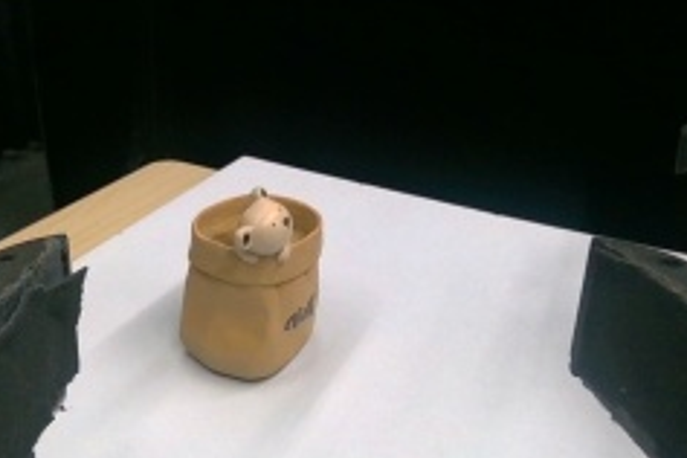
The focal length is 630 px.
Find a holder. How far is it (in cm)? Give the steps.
Position in the image: (253, 288)
Opposite edges: (240, 377), (264, 190)
Size in the image = √((264 - 240)² + (377 - 190)²) = 189 px
True size ≈ 10.2 cm
Depth = focal length · true size / size in the image = 630 · 10.2 / 189 = 34.0 cm
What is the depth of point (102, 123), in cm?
159.5
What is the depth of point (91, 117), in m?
1.59
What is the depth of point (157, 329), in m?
0.38
